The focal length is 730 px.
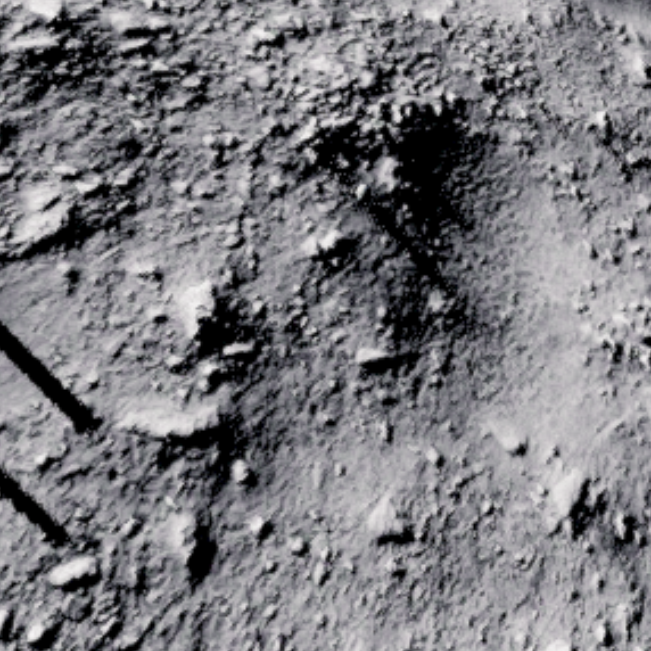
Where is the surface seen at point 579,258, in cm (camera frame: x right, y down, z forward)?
(78, -21, 213)

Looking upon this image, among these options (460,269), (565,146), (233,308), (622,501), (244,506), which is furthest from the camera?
(565,146)

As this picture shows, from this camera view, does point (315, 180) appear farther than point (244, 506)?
Yes

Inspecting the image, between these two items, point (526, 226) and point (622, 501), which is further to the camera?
point (526, 226)

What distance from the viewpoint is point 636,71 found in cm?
287

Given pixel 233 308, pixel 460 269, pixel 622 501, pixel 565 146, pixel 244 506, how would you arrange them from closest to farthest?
1. pixel 244 506
2. pixel 233 308
3. pixel 622 501
4. pixel 460 269
5. pixel 565 146

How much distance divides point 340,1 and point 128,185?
109 centimetres

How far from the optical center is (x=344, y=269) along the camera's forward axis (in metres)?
1.78

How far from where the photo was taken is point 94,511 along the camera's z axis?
52.6 inches

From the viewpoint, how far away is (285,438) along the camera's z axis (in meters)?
1.52

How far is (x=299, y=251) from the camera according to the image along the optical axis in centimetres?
176

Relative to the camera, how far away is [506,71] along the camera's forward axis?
2.47 metres

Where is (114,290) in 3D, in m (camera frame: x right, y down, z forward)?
(-0.42, -0.08, 1.54)

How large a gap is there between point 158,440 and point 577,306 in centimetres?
122

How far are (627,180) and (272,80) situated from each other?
4.25ft

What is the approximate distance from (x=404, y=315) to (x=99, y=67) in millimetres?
954

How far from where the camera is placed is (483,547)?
5.13 ft

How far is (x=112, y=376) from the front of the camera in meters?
1.46

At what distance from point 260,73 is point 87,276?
81cm

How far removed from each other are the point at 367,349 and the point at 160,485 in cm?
55

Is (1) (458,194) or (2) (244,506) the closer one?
(2) (244,506)

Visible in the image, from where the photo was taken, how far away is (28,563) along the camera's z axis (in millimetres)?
1265

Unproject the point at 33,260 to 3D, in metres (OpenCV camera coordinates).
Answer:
(-0.57, -0.13, 1.51)
